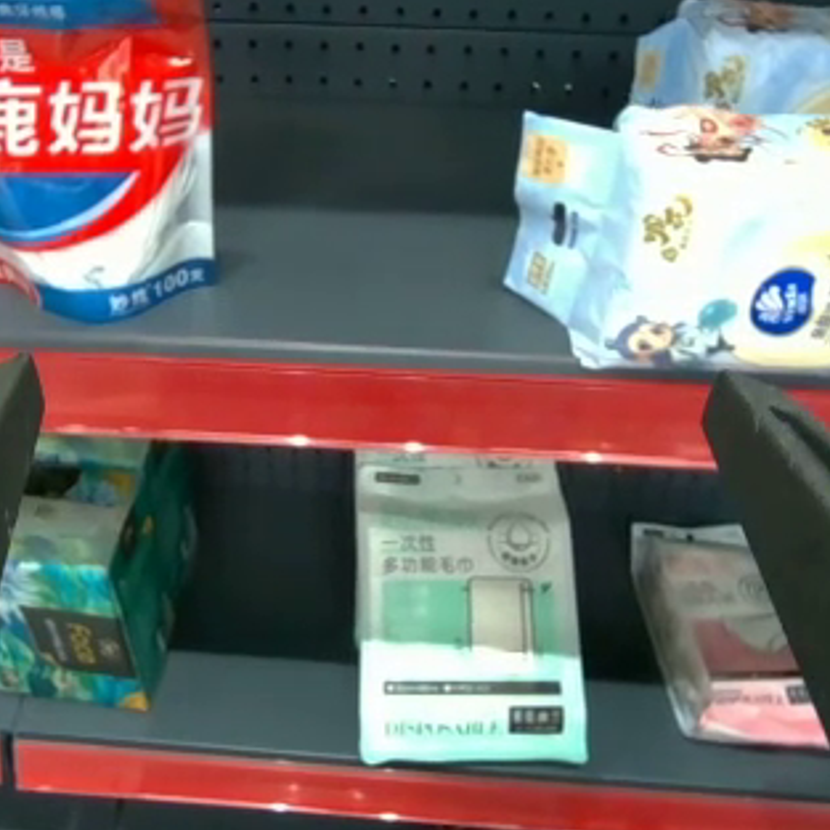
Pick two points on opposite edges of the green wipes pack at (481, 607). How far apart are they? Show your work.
Physical size ~ 16.0 cm
Edges: (358, 610), (573, 606)
Size in pixels = sqrt((573 - 358)**2 + (610 - 606)**2) = 215 px
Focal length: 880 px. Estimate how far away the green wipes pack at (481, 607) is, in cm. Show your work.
Depth = focal length * physical size / size in pixels = 880 * 16.0 / 215 = 65.5 cm
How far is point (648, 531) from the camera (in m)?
0.775
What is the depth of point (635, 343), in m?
0.371
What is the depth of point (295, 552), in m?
0.777
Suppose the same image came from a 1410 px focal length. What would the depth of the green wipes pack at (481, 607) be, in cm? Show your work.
Depth = focal length * physical size / size in pixels = 1410 * 16.0 / 215 = 104.9 cm
